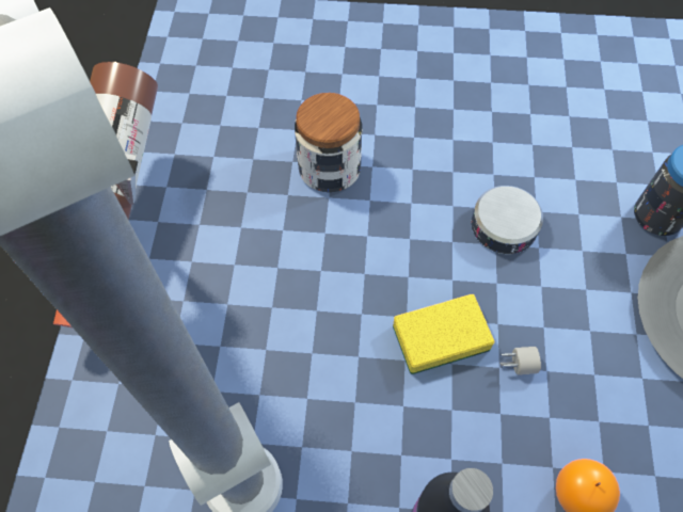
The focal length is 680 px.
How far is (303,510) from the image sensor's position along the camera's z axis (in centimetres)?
71.5

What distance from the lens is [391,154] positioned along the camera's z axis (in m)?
0.933

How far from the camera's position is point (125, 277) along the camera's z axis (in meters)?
0.289

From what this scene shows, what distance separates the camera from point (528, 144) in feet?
3.083

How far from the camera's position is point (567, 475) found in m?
0.688

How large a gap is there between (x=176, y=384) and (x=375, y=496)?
40.3cm

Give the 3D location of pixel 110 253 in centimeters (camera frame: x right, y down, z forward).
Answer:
(-9.2, -0.1, 27.2)

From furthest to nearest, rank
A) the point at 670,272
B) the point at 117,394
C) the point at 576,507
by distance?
1. the point at 670,272
2. the point at 117,394
3. the point at 576,507

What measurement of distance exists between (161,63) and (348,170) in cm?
35.9

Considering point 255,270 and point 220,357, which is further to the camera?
point 255,270

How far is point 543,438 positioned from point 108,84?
62.7cm

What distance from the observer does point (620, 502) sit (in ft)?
2.354

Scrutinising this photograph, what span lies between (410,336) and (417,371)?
0.042 meters

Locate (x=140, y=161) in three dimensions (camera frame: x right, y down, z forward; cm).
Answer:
(-23.5, -11.0, 79.8)

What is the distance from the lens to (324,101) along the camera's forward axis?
0.836 meters

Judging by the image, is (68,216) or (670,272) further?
(670,272)

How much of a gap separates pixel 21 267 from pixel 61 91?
0.088 m

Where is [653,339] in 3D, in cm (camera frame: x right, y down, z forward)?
(36.0, 9.7, 78.9)

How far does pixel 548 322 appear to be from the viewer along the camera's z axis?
0.814 metres

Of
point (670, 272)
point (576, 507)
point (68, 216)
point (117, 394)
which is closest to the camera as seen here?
point (68, 216)

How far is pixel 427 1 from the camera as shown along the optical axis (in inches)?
75.86

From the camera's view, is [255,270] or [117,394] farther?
[255,270]

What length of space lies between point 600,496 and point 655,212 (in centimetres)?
35.8
